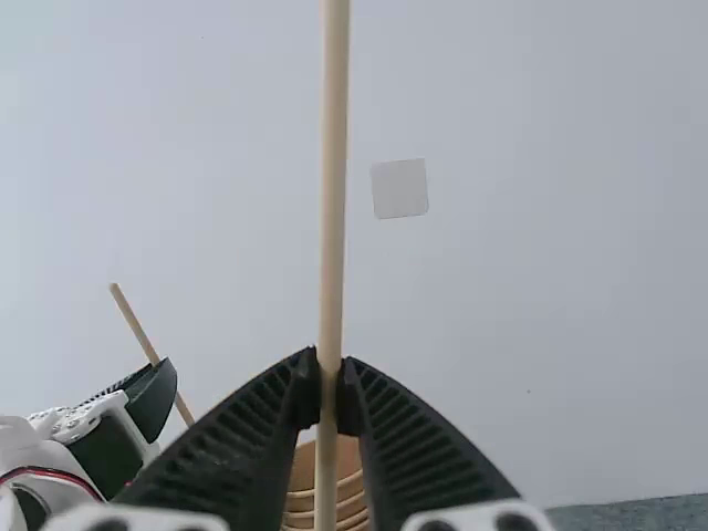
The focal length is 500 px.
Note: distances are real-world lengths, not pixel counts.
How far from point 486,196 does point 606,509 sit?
30.2cm

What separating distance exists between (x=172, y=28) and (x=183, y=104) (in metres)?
0.075

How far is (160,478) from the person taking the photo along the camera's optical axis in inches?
3.24

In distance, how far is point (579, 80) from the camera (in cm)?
45.6

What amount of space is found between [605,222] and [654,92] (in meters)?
0.120

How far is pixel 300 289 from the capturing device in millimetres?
537

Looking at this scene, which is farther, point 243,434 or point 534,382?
point 534,382

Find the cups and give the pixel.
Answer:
(304, 491)

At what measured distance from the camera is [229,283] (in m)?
0.548

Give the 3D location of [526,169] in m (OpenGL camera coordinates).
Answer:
(0.166, 0.086, -0.476)

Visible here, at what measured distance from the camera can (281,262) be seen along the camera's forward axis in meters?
0.535

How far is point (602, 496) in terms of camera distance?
0.486 m

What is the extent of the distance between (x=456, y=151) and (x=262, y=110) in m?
0.199

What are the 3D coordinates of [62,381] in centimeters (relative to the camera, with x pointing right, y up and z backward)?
(-34.4, -14.4, -60.6)

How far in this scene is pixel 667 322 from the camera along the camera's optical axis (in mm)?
462

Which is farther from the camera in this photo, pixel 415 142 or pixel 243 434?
pixel 415 142

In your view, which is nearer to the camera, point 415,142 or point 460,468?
point 460,468

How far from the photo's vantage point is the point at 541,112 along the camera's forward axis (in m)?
0.467
